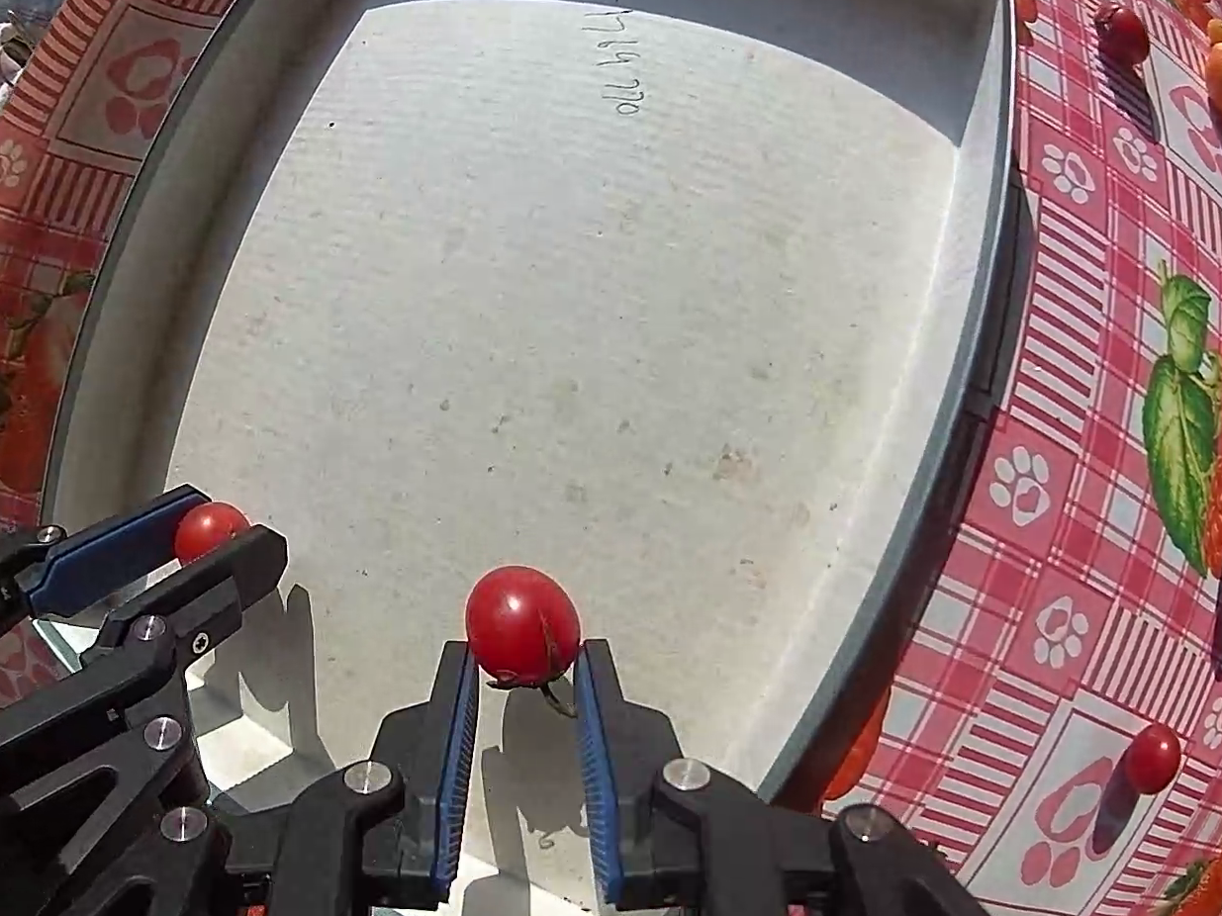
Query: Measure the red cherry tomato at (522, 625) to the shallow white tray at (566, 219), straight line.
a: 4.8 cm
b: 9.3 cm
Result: b
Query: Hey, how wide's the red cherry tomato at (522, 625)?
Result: 2.2 cm
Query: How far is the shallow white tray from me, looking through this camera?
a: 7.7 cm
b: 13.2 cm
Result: b
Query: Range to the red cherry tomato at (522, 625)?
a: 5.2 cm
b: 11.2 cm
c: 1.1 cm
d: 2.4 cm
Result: b
